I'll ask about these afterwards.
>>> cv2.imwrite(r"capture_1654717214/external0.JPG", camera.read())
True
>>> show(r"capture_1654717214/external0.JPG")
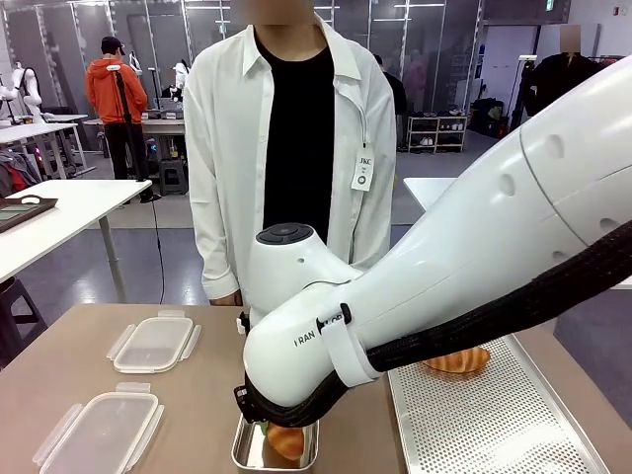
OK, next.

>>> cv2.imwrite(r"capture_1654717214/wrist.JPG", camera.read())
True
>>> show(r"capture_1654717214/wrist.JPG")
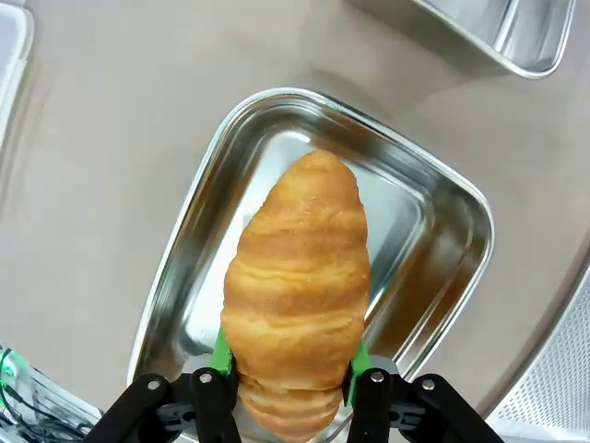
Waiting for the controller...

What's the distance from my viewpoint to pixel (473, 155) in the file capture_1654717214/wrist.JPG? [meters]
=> 0.172
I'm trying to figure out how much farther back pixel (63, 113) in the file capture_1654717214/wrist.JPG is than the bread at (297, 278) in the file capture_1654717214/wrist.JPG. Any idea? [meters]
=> 0.060
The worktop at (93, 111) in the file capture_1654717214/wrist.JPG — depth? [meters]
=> 0.165
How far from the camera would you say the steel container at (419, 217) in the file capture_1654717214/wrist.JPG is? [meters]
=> 0.177
